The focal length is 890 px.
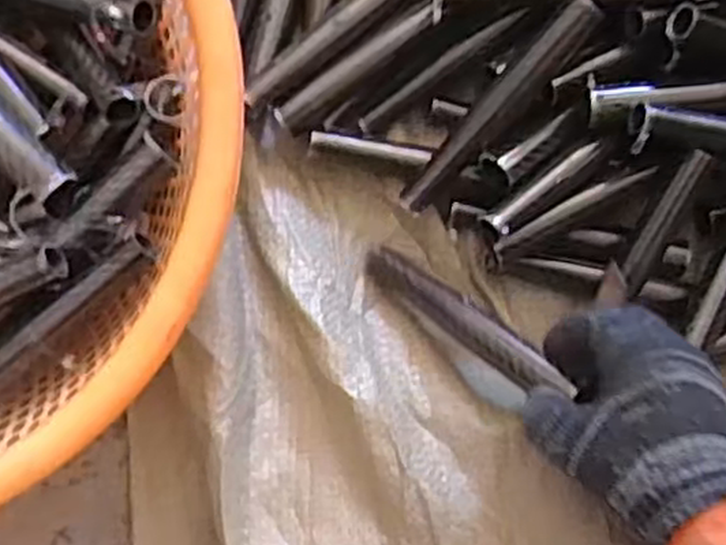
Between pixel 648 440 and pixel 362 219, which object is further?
pixel 362 219

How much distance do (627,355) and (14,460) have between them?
0.927 ft

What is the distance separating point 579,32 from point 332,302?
198 millimetres

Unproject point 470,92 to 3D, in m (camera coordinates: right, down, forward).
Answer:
(0.064, -0.105, 0.522)

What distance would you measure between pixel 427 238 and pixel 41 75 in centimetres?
22.5

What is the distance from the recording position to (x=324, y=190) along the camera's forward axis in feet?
1.748

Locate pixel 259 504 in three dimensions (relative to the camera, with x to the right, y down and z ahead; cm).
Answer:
(-5.5, 12.5, 47.7)

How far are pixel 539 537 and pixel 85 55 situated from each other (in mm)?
335

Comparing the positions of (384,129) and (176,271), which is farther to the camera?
(384,129)

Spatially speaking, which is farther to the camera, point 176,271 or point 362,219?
point 362,219

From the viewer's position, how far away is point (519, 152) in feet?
1.636

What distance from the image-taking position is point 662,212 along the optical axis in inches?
19.85

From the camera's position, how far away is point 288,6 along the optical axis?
52.2cm

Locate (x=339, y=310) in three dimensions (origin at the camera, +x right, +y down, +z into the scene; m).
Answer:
(-0.013, 0.022, 0.495)

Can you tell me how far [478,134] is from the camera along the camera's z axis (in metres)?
0.496

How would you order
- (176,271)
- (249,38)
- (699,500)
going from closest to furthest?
(699,500), (176,271), (249,38)

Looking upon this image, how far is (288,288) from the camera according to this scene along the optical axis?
490 millimetres

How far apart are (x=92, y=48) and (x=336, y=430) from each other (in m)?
0.230

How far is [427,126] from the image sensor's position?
542 mm

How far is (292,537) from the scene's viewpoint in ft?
1.543

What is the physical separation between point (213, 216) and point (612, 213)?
0.239 metres

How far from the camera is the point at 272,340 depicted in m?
0.502

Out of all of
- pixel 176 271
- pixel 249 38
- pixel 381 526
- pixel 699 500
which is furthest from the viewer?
pixel 249 38
